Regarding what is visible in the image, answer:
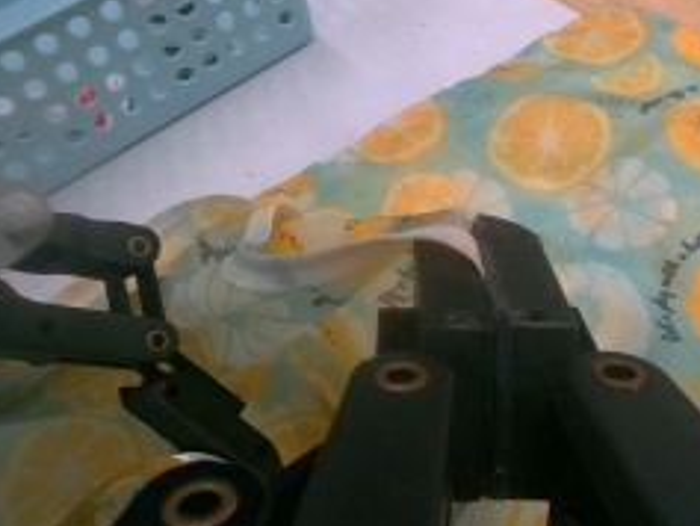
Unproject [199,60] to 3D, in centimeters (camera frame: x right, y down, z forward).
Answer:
(-7.3, -9.9, 31.8)

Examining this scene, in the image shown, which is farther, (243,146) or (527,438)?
(243,146)

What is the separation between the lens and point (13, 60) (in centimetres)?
27.1

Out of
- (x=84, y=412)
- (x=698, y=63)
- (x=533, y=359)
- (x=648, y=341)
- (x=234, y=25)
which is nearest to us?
(x=533, y=359)

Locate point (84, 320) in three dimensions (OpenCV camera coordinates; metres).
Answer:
(-0.053, 0.011, 0.135)

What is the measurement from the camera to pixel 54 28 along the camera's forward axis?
27.0 centimetres

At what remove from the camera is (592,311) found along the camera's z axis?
0.22m

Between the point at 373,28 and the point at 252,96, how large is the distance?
0.08m

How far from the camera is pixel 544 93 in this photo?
0.28 metres

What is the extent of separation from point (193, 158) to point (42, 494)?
16.1 centimetres

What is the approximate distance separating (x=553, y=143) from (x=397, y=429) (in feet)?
0.74

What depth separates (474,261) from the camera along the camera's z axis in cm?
10.3

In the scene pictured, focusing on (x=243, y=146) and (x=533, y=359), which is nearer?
(x=533, y=359)

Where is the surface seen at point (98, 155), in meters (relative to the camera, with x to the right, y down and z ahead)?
(-0.121, -0.053, 0.324)

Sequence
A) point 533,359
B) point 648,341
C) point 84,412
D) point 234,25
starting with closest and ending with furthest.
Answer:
point 533,359 → point 648,341 → point 84,412 → point 234,25

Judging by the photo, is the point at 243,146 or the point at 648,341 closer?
the point at 648,341

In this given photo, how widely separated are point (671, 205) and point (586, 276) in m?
0.04

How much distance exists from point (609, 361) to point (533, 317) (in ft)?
0.04

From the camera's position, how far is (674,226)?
0.23 meters

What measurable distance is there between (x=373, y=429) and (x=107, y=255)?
10.2 cm

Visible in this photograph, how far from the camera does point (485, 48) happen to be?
322 millimetres

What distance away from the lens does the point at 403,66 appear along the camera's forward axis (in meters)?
0.33

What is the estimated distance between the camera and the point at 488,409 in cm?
8.2
